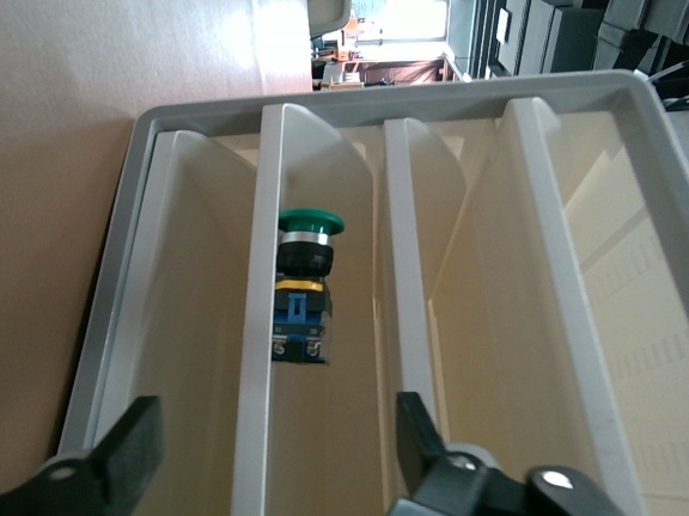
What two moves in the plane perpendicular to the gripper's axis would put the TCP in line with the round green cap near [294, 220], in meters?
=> Right: 0.002 meters; up: 0.063 meters.
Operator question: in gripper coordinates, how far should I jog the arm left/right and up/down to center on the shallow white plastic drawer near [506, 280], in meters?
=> Right: 0.120 meters; up: 0.028 meters.
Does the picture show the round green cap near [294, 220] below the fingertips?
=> No.
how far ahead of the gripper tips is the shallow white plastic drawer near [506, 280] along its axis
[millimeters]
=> 98 millimeters.
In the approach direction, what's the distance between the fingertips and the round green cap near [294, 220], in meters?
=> 0.083 meters.
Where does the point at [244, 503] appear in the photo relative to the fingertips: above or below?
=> Below.
